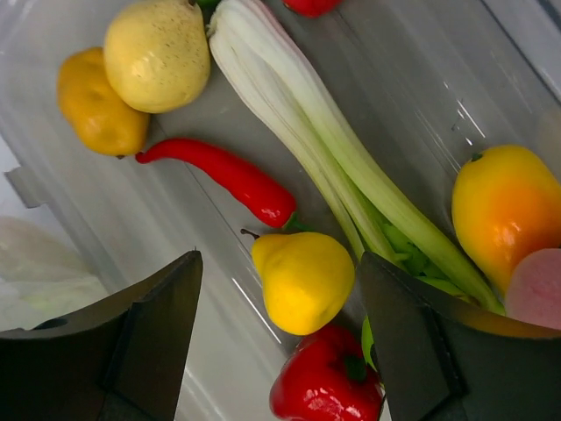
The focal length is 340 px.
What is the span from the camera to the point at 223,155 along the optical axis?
277 mm

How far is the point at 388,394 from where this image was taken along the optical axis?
0.366 ft

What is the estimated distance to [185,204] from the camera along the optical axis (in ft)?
1.071

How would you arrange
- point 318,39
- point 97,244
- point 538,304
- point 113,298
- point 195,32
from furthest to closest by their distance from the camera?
point 97,244 → point 318,39 → point 195,32 → point 538,304 → point 113,298

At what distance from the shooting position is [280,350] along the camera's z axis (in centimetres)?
32.6

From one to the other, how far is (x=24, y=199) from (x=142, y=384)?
16.20 inches

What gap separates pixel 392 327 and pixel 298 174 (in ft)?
0.624

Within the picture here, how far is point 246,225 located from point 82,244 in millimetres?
205

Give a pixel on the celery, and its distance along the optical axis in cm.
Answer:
[306, 132], 24.3 cm

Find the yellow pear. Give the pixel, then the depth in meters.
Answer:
(302, 279), 0.226 meters

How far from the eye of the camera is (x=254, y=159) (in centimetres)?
29.2

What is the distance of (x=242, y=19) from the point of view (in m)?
0.224

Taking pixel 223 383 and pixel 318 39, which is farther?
pixel 223 383

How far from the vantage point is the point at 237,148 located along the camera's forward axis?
0.968 feet

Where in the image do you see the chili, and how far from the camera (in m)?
(223, 173), 0.274 m

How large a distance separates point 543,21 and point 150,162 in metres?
0.321

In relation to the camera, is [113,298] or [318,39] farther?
[318,39]

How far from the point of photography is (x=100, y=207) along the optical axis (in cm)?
36.1

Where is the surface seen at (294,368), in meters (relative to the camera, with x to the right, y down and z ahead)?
(0.007, 0.113, 0.250)

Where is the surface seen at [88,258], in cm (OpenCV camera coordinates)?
(-21.8, 4.9, 38.1)
